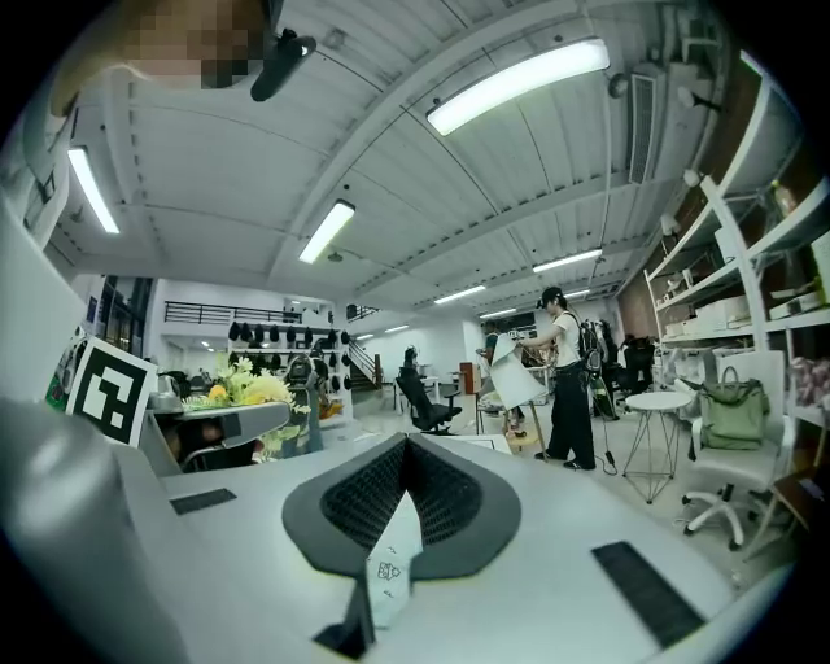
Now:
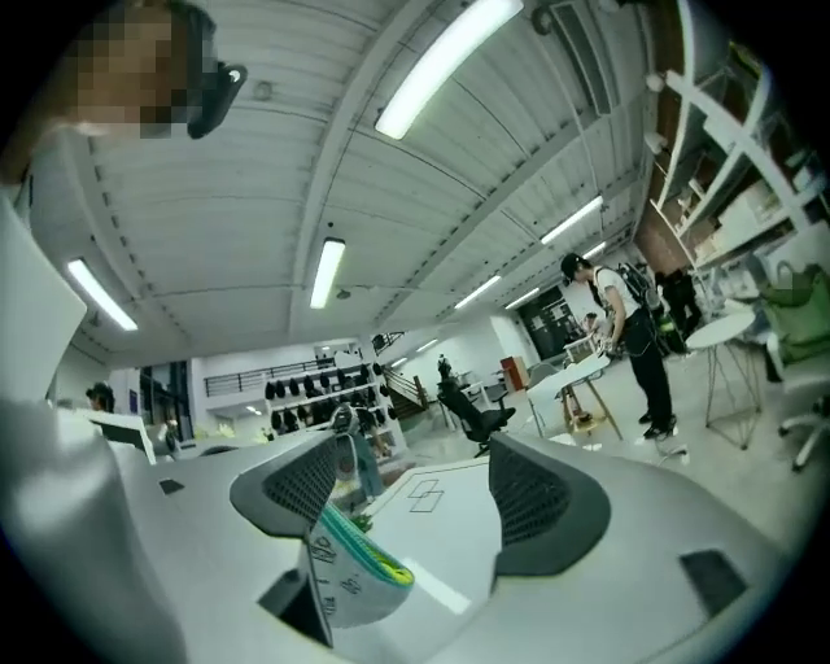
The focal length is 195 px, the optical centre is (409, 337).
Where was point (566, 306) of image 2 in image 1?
[534, 333]
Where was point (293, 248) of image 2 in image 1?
[302, 197]
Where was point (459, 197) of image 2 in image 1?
[475, 204]
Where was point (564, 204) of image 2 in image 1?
[566, 244]
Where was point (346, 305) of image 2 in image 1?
[334, 268]
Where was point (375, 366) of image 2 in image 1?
[344, 334]
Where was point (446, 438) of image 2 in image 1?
[391, 420]
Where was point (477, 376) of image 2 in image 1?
[435, 371]
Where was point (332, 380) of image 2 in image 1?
[299, 336]
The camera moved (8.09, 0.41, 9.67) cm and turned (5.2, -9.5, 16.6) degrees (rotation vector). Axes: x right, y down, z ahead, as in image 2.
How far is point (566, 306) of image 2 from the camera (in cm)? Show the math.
In image 1: (534, 333)
Lens distortion: too large to triangulate
Depth by eye: about 375.3 cm
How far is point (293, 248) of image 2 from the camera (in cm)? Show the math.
In image 1: (302, 197)
Lens distortion: too large to triangulate
Depth by eye: about 185.2 cm
